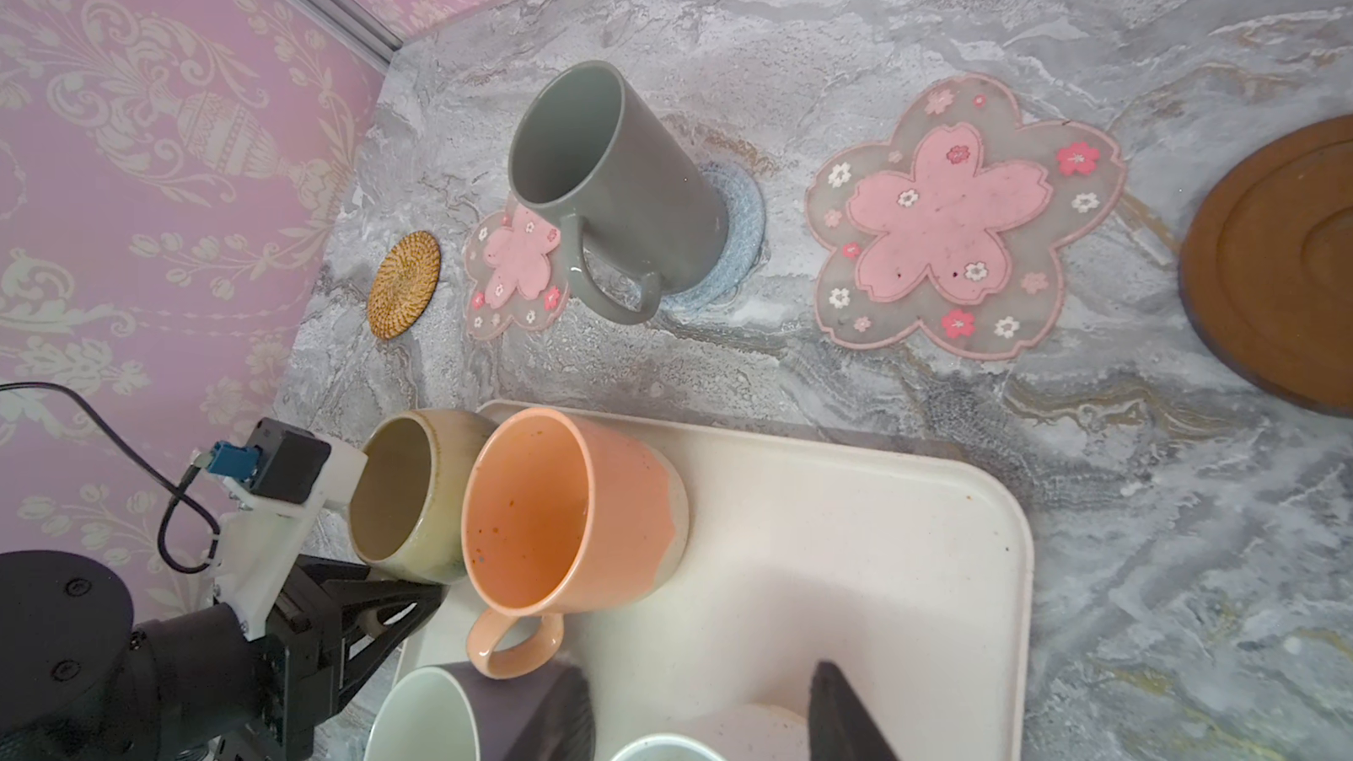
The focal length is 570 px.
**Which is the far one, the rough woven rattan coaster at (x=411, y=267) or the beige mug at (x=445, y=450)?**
The rough woven rattan coaster.

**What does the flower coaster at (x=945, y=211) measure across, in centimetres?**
Roughly 14.6 centimetres.

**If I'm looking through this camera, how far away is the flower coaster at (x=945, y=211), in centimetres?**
Roughly 30.0 centimetres.

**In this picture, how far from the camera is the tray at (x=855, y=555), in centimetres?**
Roughly 27.6 centimetres.

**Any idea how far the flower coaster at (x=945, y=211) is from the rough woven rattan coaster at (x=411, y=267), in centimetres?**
Roughly 49.1 centimetres.

